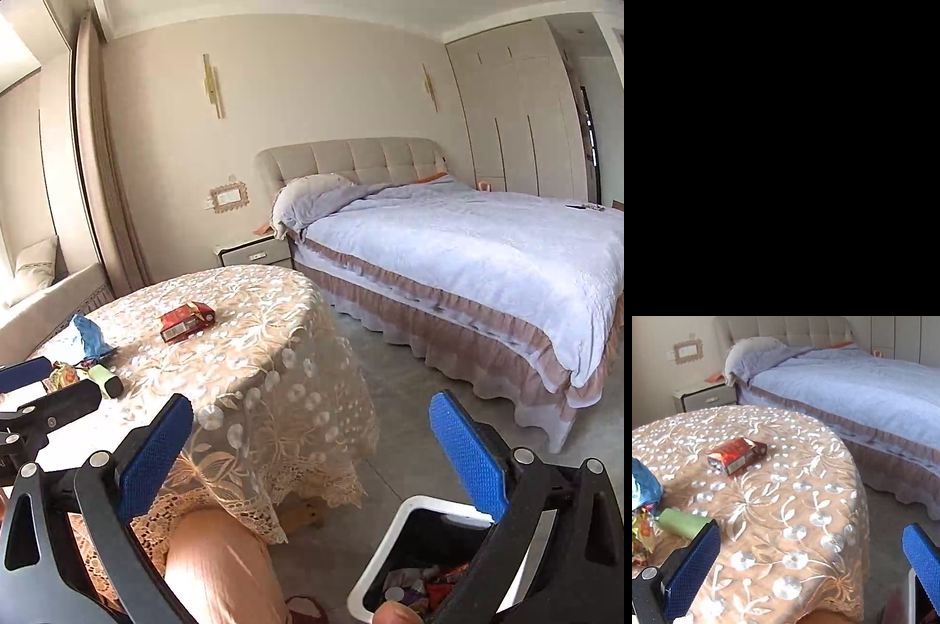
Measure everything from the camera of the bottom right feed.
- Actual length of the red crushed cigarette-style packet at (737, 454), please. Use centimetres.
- 8.3 cm
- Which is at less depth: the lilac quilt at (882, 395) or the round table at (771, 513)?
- The round table
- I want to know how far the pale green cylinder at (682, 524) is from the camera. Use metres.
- 0.217 m
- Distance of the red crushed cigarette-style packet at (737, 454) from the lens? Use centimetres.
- 33.5 cm
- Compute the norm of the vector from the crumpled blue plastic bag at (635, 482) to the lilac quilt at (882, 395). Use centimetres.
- 92.5 cm
